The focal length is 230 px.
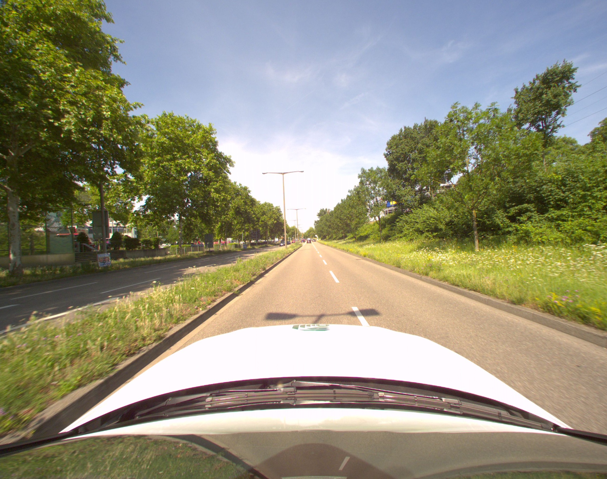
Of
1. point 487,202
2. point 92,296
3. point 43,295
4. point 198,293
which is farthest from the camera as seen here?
point 487,202

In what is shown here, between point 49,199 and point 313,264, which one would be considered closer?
point 313,264

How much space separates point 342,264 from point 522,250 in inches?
327

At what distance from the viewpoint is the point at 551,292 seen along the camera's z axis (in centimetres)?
439

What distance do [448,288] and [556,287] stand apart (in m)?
2.18

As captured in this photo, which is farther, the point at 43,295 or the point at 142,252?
the point at 142,252

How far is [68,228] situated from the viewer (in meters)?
22.9

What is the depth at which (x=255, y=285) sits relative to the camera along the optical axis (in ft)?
25.1

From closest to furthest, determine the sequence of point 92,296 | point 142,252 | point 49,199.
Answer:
point 92,296, point 49,199, point 142,252

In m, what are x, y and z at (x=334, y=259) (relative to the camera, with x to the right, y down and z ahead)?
(2.07, 1.58, 17.26)

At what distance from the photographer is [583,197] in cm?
1036

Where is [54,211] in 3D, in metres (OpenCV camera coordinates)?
(-16.39, -1.68, 14.68)

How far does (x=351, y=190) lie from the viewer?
27.8 metres

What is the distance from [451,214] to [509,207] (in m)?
4.40

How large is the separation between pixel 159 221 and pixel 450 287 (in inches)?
1120

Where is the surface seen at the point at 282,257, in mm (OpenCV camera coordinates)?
(-1926, 1444, 17319)

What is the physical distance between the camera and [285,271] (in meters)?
10.9

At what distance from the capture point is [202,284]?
6.35 metres

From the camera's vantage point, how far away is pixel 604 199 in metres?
9.54

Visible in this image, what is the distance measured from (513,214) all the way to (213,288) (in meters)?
17.7

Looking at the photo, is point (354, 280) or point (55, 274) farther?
point (55, 274)

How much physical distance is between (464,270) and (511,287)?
6.20 ft

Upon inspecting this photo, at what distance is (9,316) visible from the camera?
513 cm
